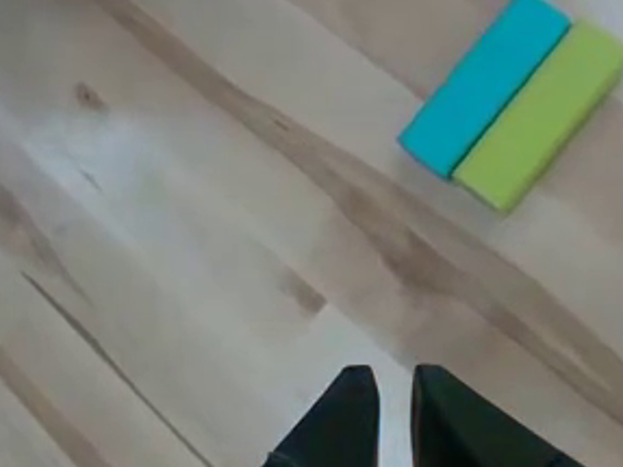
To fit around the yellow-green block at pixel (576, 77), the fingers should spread 0.025 m.
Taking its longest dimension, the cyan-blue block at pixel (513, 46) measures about 0.076 m.
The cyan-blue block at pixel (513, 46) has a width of 0.024 m.
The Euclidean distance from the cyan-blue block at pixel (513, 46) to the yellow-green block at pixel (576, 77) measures 0.027 m.
